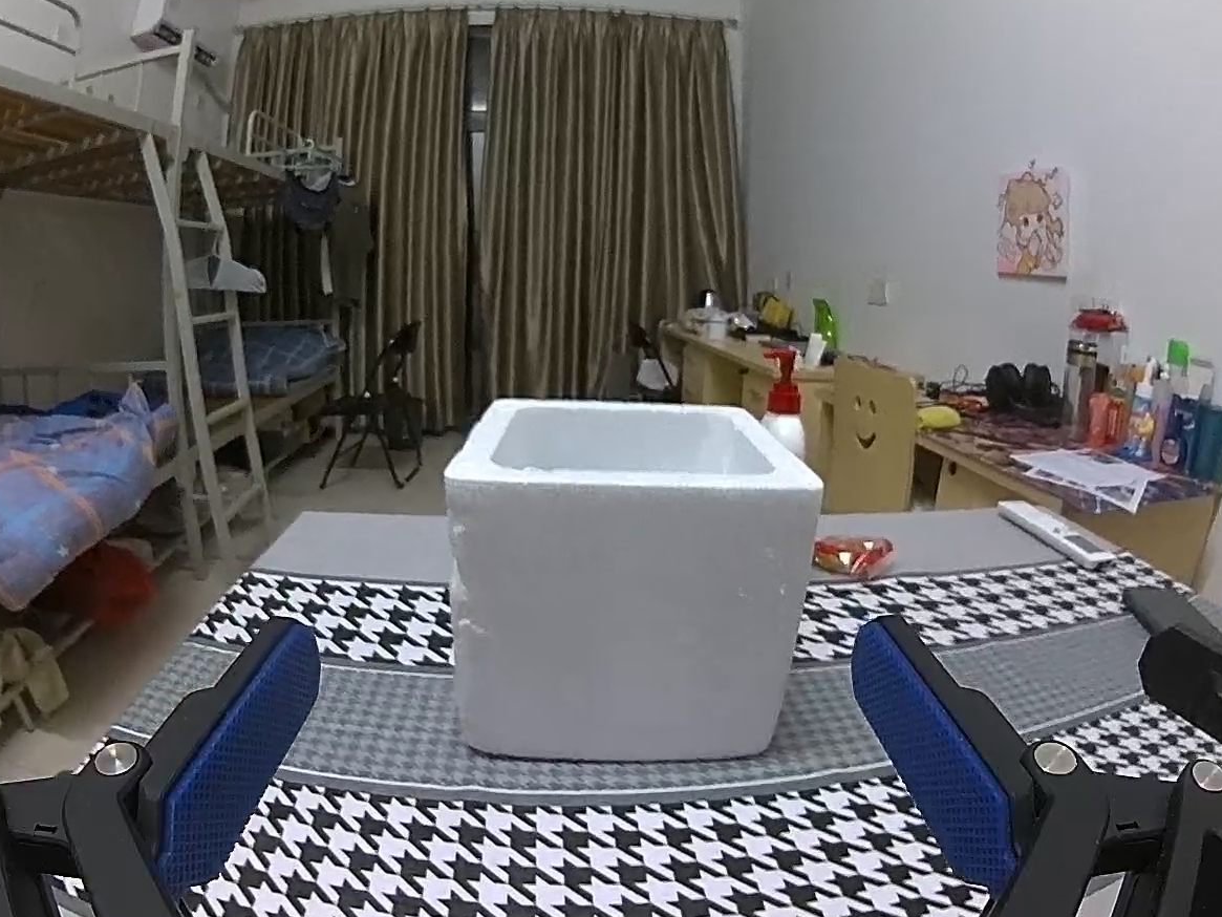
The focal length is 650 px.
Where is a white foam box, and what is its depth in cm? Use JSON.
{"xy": [628, 546], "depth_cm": 28.5}
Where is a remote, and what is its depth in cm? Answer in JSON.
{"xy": [1048, 527], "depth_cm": 59.5}
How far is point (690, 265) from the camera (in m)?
3.970
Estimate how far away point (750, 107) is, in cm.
362.5
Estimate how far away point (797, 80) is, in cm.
292.0
